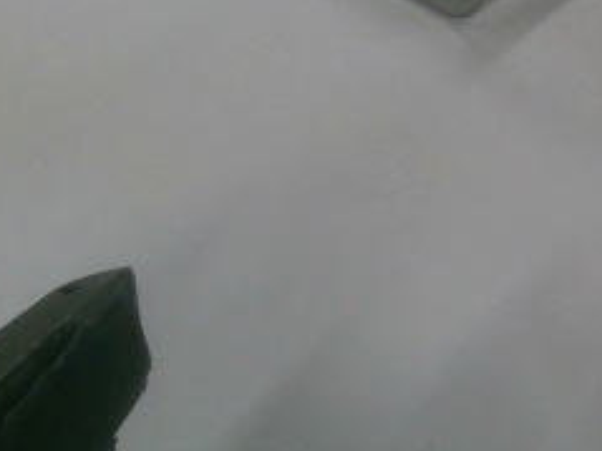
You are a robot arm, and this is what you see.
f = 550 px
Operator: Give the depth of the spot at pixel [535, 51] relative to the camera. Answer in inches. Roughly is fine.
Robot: 7
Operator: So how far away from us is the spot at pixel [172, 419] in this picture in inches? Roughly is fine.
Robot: 5
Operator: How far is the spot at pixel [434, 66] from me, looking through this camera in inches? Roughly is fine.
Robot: 7
